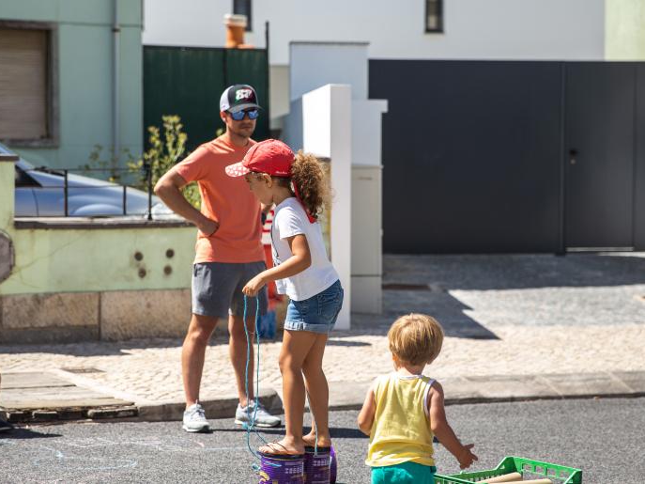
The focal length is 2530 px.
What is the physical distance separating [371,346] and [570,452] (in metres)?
6.74

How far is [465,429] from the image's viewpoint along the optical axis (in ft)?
47.2

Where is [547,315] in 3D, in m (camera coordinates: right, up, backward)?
(2.14, -0.70, -24.01)

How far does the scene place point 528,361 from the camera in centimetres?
1889

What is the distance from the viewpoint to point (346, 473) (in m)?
12.0

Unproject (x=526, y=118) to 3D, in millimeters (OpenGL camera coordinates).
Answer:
(2718, 1641, -33742)

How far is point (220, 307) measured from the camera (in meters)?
13.7

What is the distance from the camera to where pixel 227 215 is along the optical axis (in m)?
13.7

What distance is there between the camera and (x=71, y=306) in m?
19.8

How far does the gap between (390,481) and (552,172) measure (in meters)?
25.0

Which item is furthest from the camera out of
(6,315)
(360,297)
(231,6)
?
(231,6)

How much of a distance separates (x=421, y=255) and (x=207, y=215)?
2005 centimetres

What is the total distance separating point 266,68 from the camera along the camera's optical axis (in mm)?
30223

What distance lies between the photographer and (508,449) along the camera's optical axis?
13.3 meters

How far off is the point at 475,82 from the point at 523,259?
2523mm

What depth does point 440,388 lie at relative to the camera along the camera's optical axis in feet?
30.6

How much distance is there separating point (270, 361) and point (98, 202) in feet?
10.3

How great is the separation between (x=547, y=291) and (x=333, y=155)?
6023mm

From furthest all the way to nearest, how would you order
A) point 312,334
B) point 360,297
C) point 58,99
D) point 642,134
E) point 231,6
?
point 231,6, point 642,134, point 58,99, point 360,297, point 312,334

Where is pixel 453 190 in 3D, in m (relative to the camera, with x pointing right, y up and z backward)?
(1.74, 0.69, -33.76)

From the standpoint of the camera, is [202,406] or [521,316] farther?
[521,316]

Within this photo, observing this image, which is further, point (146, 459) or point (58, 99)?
point (58, 99)

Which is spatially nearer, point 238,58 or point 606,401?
point 606,401
